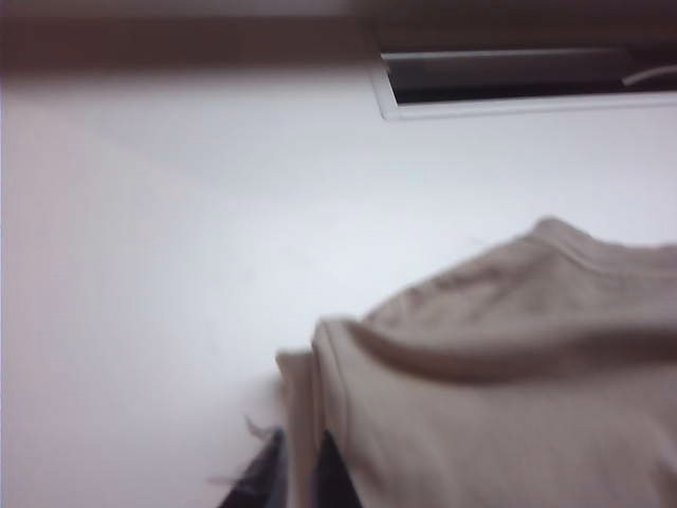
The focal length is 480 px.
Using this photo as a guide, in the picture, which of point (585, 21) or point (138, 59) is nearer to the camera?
point (138, 59)

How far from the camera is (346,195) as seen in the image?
32.2 cm

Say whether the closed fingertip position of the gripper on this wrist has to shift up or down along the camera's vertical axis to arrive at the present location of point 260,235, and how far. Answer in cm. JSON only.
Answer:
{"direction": "up", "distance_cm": 5.0}

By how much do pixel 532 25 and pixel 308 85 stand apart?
217 mm

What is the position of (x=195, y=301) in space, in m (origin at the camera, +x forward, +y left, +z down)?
(0.276, 0.087, 0.026)

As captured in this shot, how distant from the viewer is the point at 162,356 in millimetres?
259

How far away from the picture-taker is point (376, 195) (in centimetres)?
32.4

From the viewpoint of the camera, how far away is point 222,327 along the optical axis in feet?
0.887

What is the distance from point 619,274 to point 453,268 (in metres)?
0.112

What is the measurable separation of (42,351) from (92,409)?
0.139ft

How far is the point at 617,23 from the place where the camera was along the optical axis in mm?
442

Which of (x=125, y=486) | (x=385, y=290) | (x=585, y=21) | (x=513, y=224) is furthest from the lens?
(x=585, y=21)

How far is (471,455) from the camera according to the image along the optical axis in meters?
0.231

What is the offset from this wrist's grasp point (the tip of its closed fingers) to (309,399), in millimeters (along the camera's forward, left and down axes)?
(126, 8, 28)

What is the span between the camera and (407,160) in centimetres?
34.1

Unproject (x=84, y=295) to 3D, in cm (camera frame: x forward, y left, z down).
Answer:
(26.9, 14.7, 2.3)

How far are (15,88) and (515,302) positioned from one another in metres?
0.363

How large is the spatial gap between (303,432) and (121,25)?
0.334 m

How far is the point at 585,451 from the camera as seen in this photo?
25.2 cm

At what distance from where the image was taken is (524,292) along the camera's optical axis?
296 mm

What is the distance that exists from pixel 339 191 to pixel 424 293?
0.091 m

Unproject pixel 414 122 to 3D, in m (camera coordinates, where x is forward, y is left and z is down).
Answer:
(0.360, -0.050, -0.100)

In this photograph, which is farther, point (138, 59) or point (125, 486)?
point (138, 59)

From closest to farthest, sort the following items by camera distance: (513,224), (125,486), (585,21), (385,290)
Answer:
(125,486) → (385,290) → (513,224) → (585,21)

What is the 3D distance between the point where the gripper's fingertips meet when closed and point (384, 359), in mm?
137

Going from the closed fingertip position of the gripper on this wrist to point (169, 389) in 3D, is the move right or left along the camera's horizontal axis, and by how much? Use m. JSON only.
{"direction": "left", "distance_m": 0.083}
